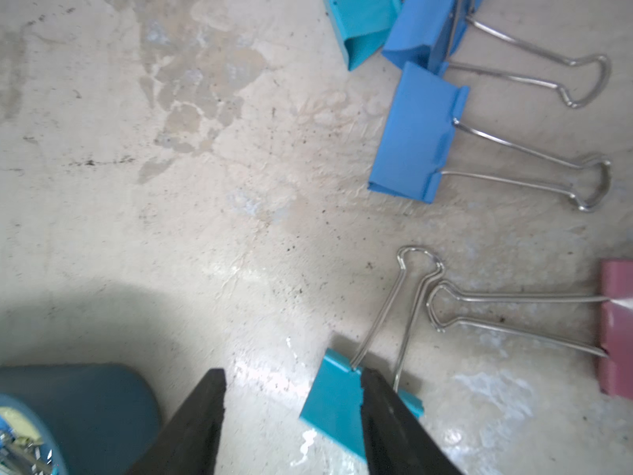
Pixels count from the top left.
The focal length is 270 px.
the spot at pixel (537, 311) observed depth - 130 mm
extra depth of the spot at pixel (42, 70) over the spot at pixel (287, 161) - 48 mm
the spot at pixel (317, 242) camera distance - 152 mm
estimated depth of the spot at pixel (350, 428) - 129 mm
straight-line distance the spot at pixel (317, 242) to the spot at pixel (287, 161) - 48 mm
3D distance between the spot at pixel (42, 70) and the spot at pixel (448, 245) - 334 mm
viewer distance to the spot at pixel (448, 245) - 138 mm
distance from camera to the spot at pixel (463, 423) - 136 mm
